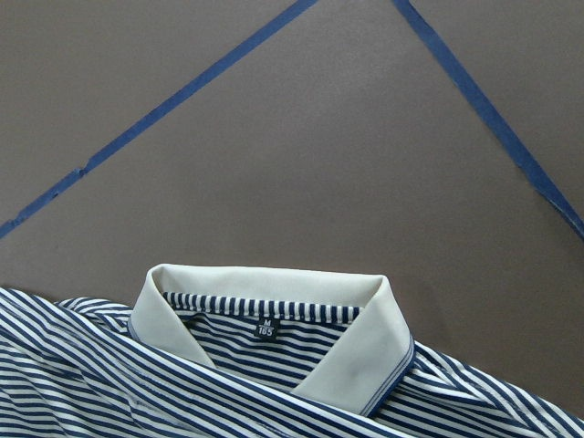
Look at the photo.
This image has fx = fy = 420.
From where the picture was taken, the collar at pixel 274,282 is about 272 millimetres away.
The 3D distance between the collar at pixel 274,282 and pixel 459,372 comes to 121 millimetres.
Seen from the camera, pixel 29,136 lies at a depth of 356 millimetres.
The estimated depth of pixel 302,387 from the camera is 254 millimetres.
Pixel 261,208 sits 290 millimetres from the camera.
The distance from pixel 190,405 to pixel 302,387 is 74 millimetres.
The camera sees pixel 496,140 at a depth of 254 millimetres.
